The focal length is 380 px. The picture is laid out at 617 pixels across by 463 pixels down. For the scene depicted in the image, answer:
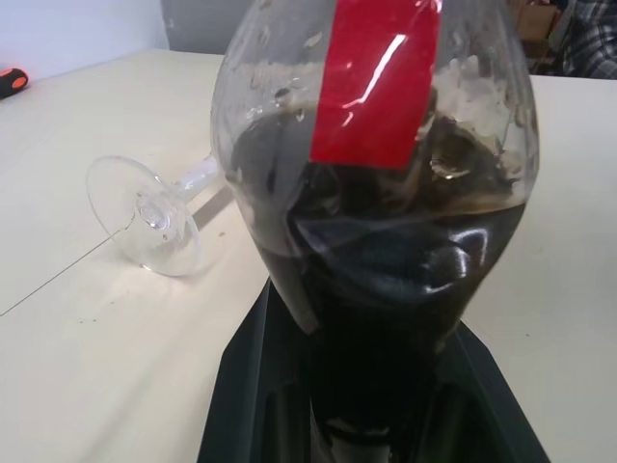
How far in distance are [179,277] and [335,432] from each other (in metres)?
0.158

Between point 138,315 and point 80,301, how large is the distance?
3.7cm

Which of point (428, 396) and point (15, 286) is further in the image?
point (15, 286)

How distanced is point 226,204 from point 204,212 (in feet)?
0.051

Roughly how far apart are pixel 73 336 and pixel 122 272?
0.043 m

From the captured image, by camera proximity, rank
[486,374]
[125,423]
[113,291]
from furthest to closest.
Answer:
[113,291]
[125,423]
[486,374]

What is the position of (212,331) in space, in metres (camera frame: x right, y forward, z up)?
(-0.044, 0.175, -0.045)

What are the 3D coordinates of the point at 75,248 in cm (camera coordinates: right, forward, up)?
(-14.2, 23.0, -0.9)

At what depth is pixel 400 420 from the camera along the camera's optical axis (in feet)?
0.211

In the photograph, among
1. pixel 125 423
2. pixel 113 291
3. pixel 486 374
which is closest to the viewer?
pixel 486 374

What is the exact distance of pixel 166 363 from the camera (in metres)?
0.162

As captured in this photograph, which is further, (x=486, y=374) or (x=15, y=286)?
(x=15, y=286)

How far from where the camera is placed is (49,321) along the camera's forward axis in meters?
0.185

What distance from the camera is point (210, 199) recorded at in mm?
261

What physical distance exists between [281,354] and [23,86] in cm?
62.8

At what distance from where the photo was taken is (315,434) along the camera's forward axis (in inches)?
2.72

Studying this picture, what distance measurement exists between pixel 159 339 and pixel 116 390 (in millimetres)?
27

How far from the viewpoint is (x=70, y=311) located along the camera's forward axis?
0.190m

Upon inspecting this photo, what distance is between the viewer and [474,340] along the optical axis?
7.0 centimetres

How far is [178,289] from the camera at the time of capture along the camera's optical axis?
19.8cm

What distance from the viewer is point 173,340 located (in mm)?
172

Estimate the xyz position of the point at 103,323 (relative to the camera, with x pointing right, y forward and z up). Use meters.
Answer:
(-0.099, 0.183, -0.044)
